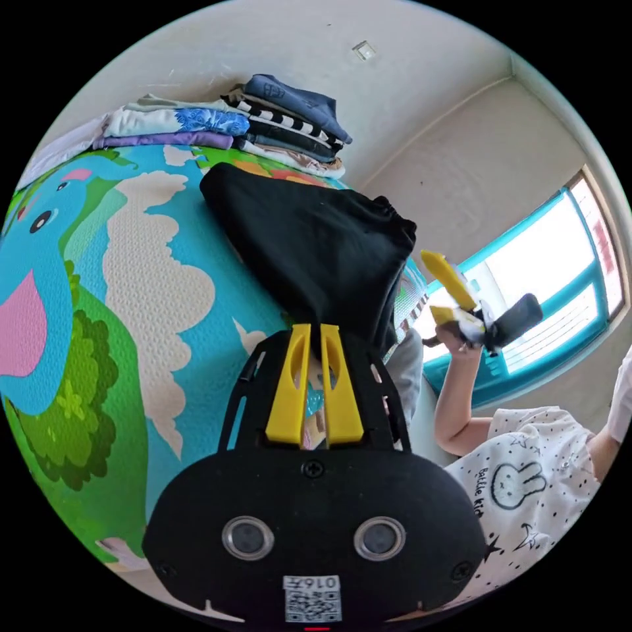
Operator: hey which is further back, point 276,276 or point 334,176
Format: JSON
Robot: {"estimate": "point 334,176"}
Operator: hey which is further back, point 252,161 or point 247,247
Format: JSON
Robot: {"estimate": "point 252,161"}
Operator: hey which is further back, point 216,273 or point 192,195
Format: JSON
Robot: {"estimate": "point 192,195"}
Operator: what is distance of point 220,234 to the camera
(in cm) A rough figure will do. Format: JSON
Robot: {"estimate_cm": 19}
